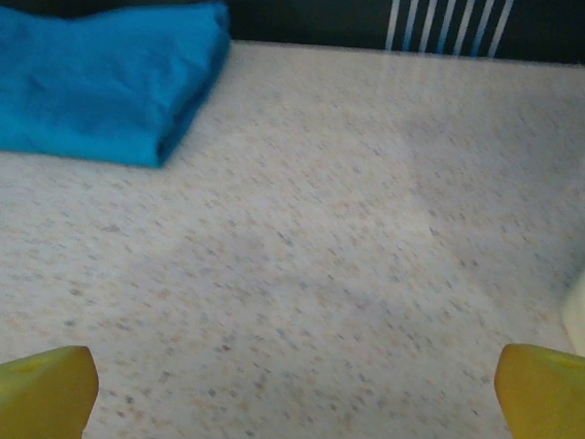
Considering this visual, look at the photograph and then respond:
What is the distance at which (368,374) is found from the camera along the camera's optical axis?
17.1 centimetres

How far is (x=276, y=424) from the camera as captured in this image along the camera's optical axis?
15.6 cm

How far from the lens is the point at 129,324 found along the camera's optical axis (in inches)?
7.28

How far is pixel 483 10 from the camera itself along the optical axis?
16.04 inches

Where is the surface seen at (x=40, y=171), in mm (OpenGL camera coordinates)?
(-167, 32, -263)

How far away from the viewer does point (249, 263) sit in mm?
212

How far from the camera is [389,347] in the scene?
7.08 inches

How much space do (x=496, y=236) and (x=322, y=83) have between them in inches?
8.13

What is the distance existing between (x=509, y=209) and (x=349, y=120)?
0.442 feet

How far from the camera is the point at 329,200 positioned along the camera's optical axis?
250 millimetres

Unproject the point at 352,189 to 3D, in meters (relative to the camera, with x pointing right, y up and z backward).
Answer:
(0.038, 0.019, -0.258)

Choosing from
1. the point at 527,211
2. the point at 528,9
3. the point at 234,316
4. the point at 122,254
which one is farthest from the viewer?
the point at 528,9

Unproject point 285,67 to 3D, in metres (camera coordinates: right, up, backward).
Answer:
(-0.006, 0.146, -0.386)

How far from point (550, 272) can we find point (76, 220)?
0.867 feet

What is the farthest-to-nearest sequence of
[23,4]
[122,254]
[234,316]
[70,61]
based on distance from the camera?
[23,4] > [70,61] > [122,254] > [234,316]

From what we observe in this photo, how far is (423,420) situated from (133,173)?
21.8 centimetres

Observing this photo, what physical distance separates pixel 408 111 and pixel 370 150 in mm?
69

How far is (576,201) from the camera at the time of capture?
0.26 metres

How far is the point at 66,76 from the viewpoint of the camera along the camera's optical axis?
0.31 metres

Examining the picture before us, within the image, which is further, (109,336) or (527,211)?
(527,211)

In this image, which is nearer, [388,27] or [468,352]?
[468,352]

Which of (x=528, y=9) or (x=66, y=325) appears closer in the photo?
(x=66, y=325)

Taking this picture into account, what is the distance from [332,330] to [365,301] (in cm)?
2.3
